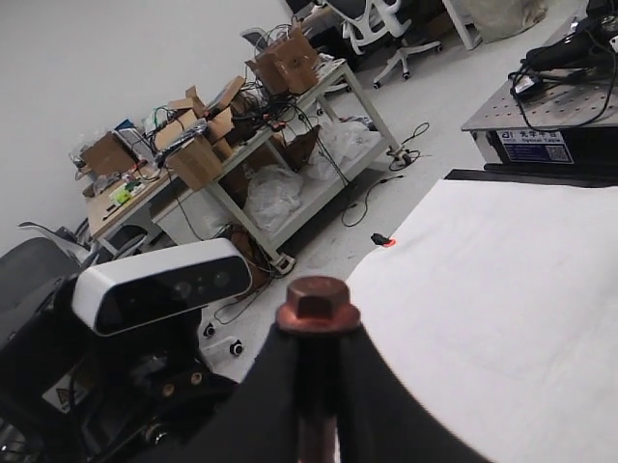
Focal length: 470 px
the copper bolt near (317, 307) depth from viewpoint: 0.4 feet
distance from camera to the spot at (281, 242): 9.0 feet
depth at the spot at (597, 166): 2.4 feet
